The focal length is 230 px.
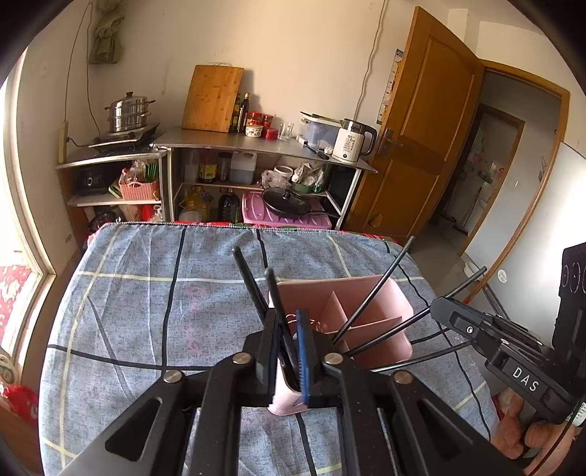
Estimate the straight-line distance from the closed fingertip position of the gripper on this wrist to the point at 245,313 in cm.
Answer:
21.1

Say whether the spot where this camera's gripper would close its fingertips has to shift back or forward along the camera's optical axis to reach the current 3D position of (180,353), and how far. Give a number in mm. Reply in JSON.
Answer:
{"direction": "forward", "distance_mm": 119}

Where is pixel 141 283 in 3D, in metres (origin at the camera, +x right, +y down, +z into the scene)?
(-0.246, 0.045, 0.314)

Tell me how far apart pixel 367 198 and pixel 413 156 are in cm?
45.5

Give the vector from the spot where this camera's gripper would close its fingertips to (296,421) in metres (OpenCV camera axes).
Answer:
(0.008, 0.165, 0.089)

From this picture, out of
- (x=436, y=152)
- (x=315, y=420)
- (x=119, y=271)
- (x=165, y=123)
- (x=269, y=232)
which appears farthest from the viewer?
(x=436, y=152)

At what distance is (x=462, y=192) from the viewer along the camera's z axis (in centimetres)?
265.2

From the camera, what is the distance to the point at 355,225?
1566 millimetres

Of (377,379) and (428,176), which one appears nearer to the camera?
(377,379)

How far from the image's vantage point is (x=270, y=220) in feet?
4.158

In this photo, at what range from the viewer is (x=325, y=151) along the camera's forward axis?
1172mm

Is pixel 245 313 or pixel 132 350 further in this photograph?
pixel 245 313

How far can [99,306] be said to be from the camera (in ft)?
0.831

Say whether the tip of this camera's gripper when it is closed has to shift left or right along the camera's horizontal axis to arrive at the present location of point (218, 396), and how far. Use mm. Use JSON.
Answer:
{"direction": "left", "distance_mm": 22}

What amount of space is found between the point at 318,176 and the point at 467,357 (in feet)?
4.467

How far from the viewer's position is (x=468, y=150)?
7.151 feet

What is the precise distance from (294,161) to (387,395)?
159.0 centimetres

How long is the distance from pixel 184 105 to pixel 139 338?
1.423 m

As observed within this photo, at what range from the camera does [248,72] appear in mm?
1026

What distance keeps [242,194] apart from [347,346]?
1407 millimetres

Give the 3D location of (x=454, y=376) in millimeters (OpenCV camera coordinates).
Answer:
(303, 222, 288)

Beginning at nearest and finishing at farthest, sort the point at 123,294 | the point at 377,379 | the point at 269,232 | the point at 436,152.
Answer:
the point at 377,379, the point at 123,294, the point at 269,232, the point at 436,152

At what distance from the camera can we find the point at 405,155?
123.0cm

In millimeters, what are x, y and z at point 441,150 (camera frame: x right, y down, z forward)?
(1093, -766, 1230)

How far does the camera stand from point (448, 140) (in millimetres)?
1171

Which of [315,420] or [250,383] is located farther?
[315,420]

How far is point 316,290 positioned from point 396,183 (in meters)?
1.452
